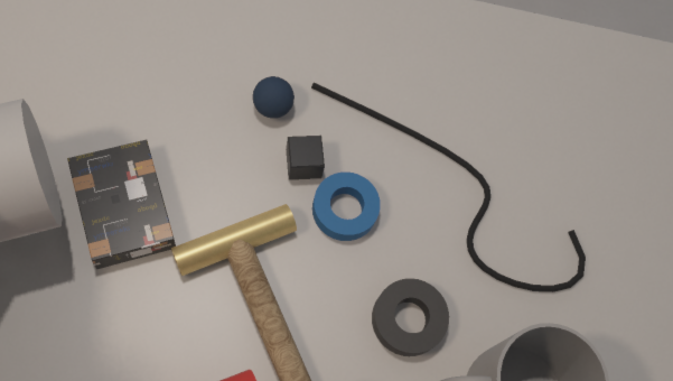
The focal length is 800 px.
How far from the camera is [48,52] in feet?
2.550

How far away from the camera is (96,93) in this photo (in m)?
0.767

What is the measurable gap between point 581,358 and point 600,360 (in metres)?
0.027

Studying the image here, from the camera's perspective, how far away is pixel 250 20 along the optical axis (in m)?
0.815

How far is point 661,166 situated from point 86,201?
1.843 ft

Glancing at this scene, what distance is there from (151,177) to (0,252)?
0.479ft

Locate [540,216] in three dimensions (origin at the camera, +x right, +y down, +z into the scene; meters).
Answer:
(0.199, 0.026, 0.775)

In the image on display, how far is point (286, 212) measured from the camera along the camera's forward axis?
2.357 ft

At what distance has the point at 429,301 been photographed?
0.712 metres

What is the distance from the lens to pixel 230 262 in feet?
2.323

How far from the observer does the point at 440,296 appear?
71.5 cm

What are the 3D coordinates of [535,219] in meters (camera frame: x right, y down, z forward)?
(0.194, 0.028, 0.774)

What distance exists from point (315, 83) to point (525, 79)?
221mm

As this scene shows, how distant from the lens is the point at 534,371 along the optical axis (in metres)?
0.715

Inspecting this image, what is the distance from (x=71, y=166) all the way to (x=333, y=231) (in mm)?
239

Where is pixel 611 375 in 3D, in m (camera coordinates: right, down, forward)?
(0.254, 0.171, 0.726)

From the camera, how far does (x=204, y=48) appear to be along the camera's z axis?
2.618ft
